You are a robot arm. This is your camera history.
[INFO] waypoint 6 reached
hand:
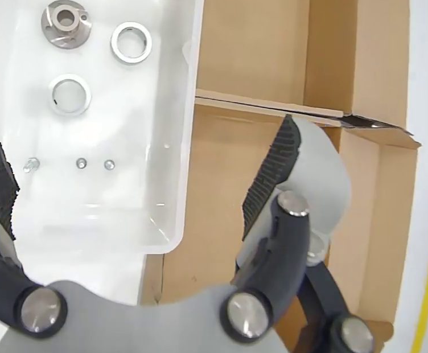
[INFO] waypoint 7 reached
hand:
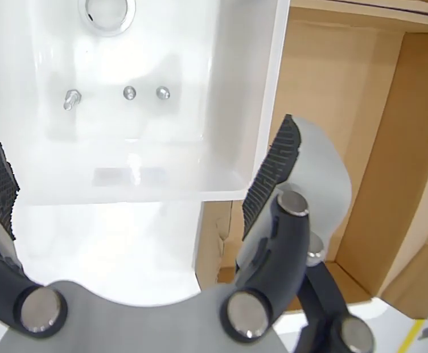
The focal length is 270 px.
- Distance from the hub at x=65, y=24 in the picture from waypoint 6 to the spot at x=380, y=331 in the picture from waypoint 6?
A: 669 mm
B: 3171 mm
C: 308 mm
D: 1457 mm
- A
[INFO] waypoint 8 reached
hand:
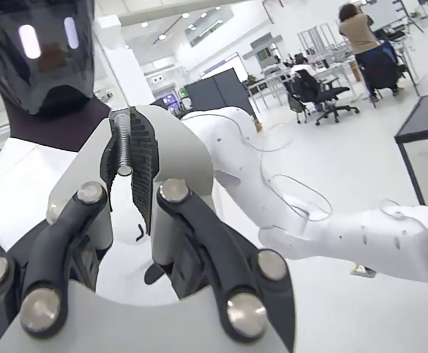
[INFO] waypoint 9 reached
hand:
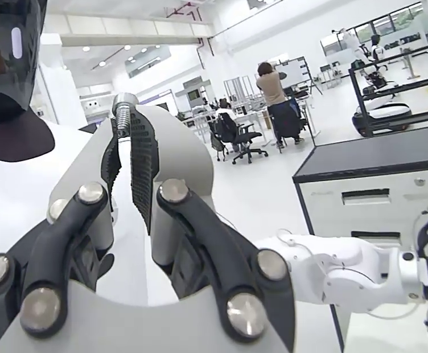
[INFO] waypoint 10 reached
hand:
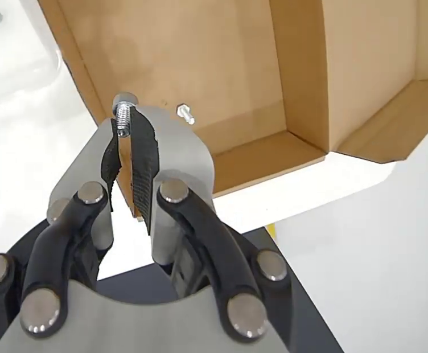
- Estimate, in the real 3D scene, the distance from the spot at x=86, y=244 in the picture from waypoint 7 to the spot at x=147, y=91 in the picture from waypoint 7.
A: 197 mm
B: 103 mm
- A
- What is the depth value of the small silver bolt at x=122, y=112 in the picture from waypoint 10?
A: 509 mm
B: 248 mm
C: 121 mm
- C
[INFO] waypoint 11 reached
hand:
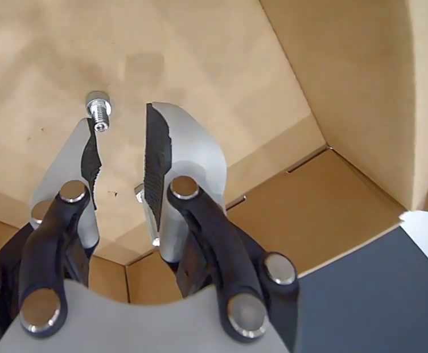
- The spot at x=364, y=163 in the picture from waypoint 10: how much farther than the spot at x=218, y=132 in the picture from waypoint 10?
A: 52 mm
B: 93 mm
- B
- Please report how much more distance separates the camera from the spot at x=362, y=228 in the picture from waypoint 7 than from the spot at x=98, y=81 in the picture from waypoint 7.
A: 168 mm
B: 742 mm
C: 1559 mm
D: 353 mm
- A
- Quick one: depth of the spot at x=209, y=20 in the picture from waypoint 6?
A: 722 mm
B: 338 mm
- B
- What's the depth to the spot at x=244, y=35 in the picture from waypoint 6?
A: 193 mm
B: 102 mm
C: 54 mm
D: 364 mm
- D
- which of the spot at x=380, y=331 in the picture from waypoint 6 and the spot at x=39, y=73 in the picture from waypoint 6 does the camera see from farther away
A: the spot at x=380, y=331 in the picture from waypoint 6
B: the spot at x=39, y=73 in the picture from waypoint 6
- A
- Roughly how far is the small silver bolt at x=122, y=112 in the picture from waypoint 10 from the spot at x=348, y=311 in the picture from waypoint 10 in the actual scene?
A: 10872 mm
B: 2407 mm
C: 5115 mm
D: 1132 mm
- B
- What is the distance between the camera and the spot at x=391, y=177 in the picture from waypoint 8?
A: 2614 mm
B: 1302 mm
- A
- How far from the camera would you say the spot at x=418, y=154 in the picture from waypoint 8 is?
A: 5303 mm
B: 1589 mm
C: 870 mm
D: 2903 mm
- C
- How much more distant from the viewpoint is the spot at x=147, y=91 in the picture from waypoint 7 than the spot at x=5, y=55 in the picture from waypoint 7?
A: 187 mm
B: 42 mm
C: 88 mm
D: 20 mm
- C
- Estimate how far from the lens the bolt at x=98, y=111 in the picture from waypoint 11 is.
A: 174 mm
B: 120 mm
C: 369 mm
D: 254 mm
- B
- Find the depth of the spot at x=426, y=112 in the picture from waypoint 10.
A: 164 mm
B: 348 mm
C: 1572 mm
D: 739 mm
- B
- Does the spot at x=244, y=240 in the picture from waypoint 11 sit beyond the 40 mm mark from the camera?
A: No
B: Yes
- B
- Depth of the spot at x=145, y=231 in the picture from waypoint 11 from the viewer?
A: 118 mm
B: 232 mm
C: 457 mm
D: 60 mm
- B
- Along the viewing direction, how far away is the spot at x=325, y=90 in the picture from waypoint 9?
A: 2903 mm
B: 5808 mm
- B
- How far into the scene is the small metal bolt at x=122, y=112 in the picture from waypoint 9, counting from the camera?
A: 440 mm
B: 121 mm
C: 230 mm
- B
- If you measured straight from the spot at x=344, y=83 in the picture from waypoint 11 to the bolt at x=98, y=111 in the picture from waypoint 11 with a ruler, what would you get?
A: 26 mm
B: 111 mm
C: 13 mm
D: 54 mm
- B
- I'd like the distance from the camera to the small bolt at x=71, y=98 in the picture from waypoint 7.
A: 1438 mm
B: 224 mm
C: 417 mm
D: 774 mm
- B
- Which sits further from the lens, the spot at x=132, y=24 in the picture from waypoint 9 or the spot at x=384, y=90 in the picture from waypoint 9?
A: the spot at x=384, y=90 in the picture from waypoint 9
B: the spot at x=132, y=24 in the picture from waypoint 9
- B
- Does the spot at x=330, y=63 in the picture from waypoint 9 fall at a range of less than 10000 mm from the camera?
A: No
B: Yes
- B
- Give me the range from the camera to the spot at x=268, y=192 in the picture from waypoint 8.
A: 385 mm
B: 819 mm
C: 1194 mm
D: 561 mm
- D
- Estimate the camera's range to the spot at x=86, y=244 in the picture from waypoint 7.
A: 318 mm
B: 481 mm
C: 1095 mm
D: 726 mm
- A
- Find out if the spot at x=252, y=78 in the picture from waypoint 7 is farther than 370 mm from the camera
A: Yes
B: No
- B
